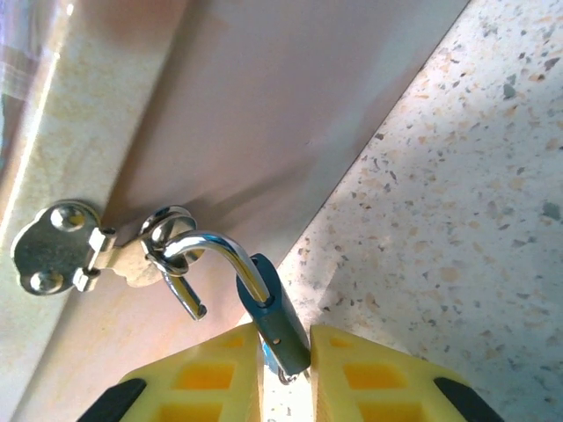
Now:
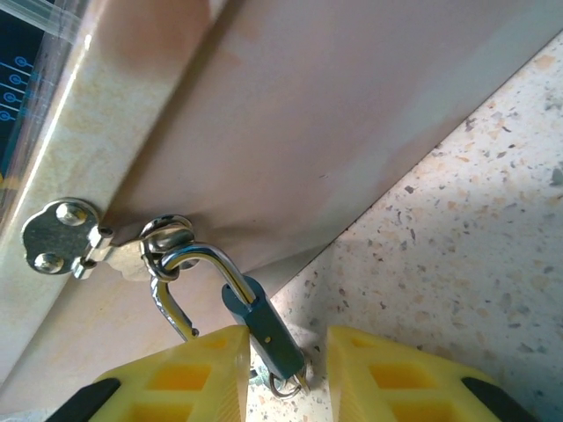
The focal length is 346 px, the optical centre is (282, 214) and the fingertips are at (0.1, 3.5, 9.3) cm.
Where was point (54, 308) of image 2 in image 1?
[54, 336]
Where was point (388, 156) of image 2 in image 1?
[362, 113]
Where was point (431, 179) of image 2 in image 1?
[398, 122]
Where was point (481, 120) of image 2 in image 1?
[431, 59]
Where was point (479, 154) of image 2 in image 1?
[436, 88]
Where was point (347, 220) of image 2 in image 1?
[333, 181]
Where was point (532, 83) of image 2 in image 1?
[467, 16]
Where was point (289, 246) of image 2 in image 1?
[285, 217]
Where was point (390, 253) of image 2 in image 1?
[375, 199]
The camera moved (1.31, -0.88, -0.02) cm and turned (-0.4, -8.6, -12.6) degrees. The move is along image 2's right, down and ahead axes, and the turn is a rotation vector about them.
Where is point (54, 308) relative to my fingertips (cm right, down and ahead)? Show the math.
Match in image 1: (54, 336)
Lens distortion: small
Without the rotation = (54, 336) rotated by (0.4, 8.6, 12.6) degrees = (104, 280)
Parallax in x = 104 - 54 = 50 px
Pixels from centre = 104 - 282 = -178 px
Depth = (focal length * move right - pixels from centre * move ahead) / parallax = (346 * 1.31 - (-178) * (-0.02)) / 50 = (453.26 - 3.56) / 50 = 449.7 / 50 = 9.0 cm
Right of the camera = (x - centre x) * depth / focal length = (54 - 282) * 9.0 / 346 = -5.9 cm
Down from the camera = (y - centre y) * depth / focal length = (308 - 214) * 9.0 / 346 = 2.4 cm
Offset = (right, down, depth) - fingertips = (-5.9, 2.4, 9.0) - (0.1, 3.5, 9.3) = (-6.0, -1.1, -0.3) cm
Would closing now pinch that exact spot? no
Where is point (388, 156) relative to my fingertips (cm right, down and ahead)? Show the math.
Match in image 1: (362, 113)
Lens distortion: small
Without the rotation = (362, 113) rotated by (0.4, 8.6, 12.6) degrees = (441, 132)
Parallax in x = 441 - 388 = 53 px
Pixels from centre = 441 - 282 = 159 px
Depth = (focal length * move right - pixels from centre * move ahead) / parallax = (346 * 1.31 - 159 * (-0.02)) / 53 = (453.26 - (-3.18)) / 53 = 456.44 / 53 = 8.6 cm
Right of the camera = (x - centre x) * depth / focal length = (388 - 282) * 8.6 / 346 = 2.6 cm
Down from the camera = (y - centre y) * depth / focal length = (156 - 214) * 8.6 / 346 = -1.4 cm
Offset = (right, down, depth) - fingertips = (2.6, -1.4, 8.6) - (0.1, 3.5, 9.3) = (2.5, -4.9, -0.7) cm
Would closing now pinch that exact spot? no
